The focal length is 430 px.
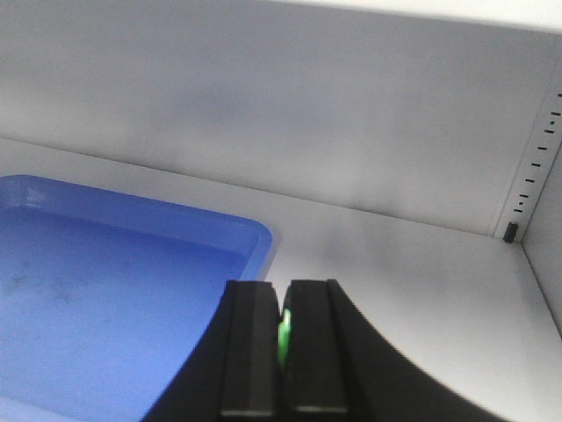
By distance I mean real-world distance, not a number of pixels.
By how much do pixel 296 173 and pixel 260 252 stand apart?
194 mm

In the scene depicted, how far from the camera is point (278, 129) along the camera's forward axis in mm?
559

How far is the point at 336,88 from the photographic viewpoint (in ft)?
1.706

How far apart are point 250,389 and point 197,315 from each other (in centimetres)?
30.9

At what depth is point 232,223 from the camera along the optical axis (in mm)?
449

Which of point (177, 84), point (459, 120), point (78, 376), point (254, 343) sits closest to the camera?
point (254, 343)

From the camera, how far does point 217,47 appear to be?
1.756 ft

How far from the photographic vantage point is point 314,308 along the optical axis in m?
0.103

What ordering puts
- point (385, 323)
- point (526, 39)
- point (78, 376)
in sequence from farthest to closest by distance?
point (526, 39) → point (385, 323) → point (78, 376)

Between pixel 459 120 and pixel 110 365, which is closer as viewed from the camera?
pixel 110 365

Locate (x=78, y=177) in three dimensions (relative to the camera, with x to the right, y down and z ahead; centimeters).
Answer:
(-26.8, -2.5, 57.9)

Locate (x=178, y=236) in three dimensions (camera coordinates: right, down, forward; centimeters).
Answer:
(-10.9, 4.4, 46.4)

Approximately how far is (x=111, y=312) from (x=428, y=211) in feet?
1.277

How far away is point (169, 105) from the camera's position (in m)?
0.583

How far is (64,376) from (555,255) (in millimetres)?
451

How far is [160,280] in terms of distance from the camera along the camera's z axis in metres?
0.403

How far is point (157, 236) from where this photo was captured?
1.527 ft

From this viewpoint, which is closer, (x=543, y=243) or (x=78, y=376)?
(x=78, y=376)

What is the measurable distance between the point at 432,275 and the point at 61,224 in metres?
0.398

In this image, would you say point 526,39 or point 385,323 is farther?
point 526,39

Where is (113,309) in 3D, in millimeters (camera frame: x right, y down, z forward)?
(-140, 95, 367)

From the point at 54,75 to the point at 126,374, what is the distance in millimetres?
463

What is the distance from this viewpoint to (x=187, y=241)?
46.2 centimetres
